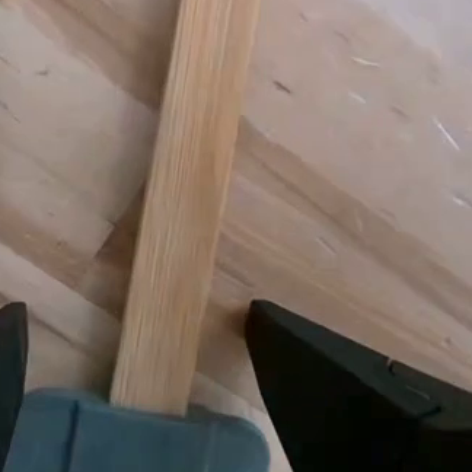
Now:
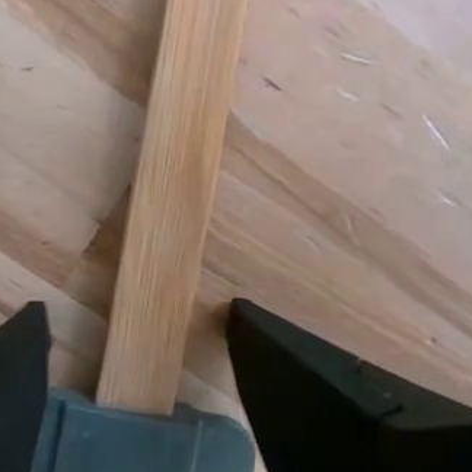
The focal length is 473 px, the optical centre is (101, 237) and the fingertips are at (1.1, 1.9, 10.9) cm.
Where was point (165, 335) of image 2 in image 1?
[178, 335]
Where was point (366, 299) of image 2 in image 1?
[378, 299]
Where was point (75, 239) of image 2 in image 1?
[88, 240]
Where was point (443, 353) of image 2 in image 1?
[456, 354]
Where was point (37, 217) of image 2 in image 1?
[51, 218]
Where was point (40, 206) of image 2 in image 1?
[54, 207]
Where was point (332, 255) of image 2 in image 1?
[344, 256]
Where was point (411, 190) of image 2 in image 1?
[422, 191]
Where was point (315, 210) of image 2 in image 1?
[326, 211]
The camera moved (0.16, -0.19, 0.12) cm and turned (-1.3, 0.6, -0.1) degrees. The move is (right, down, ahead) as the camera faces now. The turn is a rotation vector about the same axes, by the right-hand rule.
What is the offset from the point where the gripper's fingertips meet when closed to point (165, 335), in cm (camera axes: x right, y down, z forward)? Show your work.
In image 1: (178, 335)
Lens distortion: small
Without the rotation = (178, 335) rotated by (1.3, -0.6, 0.1) degrees = (172, 324)
Disparity in y = 324 − 335 = -11 px
Pixels from centre = 324 − 237 = 87 px
Depth = (focal length × move down − pixels from centre × move ahead) / disparity = (473 × (-0.19) − 87 × 0.12) / (-11) = (-89.87 − 10.44) / (-11) = -100.31 / (-11) = 9.1 cm
Right of the camera = (x − centre x) × depth / focal length = (165 − 101) × 9.1 / 473 = 1.2 cm
Down from the camera = (y − centre y) × depth / focal length = (335 − 237) × 9.1 / 473 = 1.9 cm
From the fingertips = (right, down, depth) − fingertips = (1.2, 1.9, 9.1) − (1.1, 1.9, 10.9) = (0.1, 0.0, -1.8) cm
Would closing now pinch that exact spot? yes
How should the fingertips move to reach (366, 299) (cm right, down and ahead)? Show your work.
In image 1: (378, 299)
Lens distortion: small
Without the rotation = (378, 299) rotated by (1.3, -0.6, 0.1) degrees = (371, 288)
Disparity in y = 288 − 299 = -11 px
Pixels from centre = 288 − 237 = 51 px
Depth = (focal length × move down − pixels from centre × move ahead) / disparity = (473 × (-0.19) − 51 × 0.12) / (-11) = (-89.87 − 6.12) / (-11) = -95.99 / (-11) = 8.7 cm
Right of the camera = (x − centre x) × depth / focal length = (366 − 101) × 8.7 / 473 = 4.9 cm
Down from the camera = (y − centre y) × depth / focal length = (299 − 237) × 8.7 / 473 = 1.1 cm
From the fingertips = (right, down, depth) − fingertips = (4.9, 1.1, 8.7) − (1.1, 1.9, 10.9) = (3.8, -0.8, -2.2) cm
Would closing now pinch that exact spot? maybe
